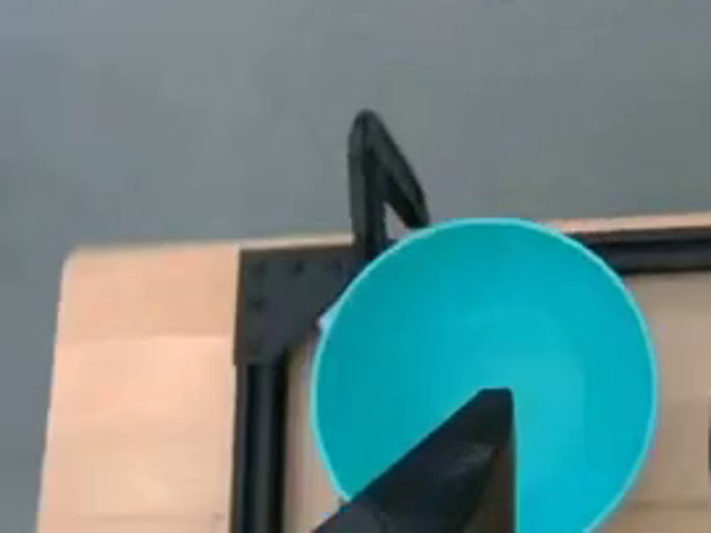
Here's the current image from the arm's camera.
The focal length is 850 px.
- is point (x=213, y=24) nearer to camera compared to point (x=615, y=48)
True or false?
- false
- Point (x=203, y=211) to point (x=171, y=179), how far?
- 0.08 metres
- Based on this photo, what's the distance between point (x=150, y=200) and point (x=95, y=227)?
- 0.10 metres
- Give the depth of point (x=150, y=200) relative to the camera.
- 1.53 metres
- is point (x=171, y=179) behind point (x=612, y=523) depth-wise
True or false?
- true
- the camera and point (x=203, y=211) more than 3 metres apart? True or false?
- false
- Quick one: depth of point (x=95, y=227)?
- 1.55 metres
